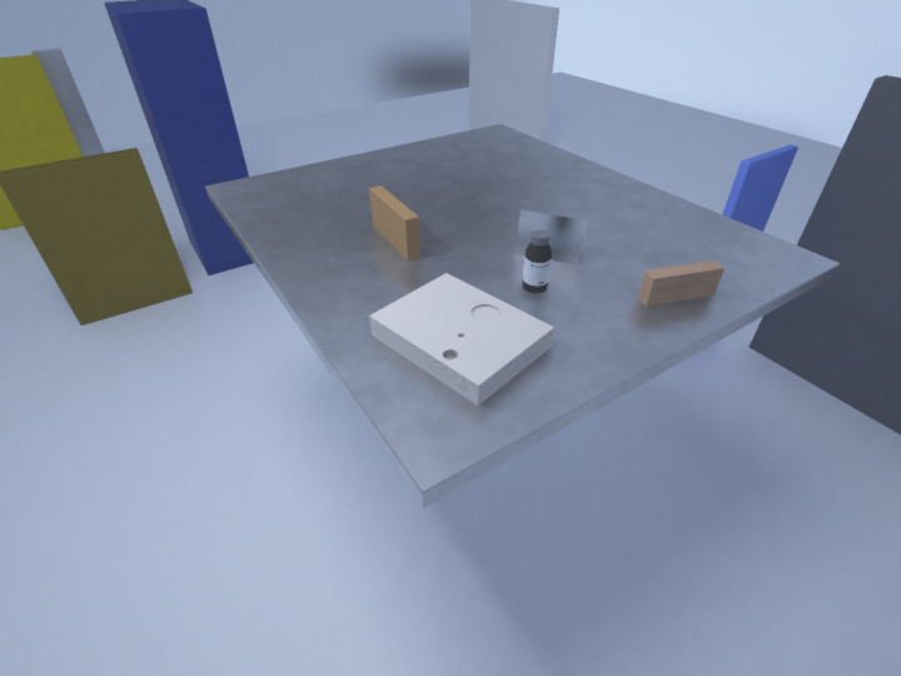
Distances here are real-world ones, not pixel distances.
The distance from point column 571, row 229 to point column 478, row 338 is 335 mm.
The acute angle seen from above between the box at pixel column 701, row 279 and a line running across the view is 14 degrees.
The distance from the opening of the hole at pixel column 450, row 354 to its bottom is 12 mm.
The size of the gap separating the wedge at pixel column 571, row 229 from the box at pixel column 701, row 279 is 132 mm.
